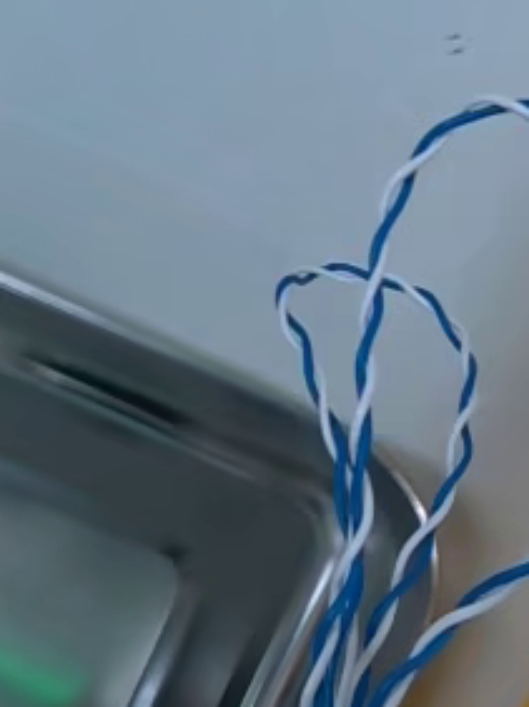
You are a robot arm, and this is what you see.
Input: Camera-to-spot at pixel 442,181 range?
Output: around 9.4 in
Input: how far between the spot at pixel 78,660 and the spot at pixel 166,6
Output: around 6.7 in
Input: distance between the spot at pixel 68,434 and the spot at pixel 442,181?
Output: around 4.5 in
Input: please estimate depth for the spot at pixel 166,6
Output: around 9.5 in
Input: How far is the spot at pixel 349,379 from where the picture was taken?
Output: around 9.8 in
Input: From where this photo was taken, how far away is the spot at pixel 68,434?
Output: around 10.2 in
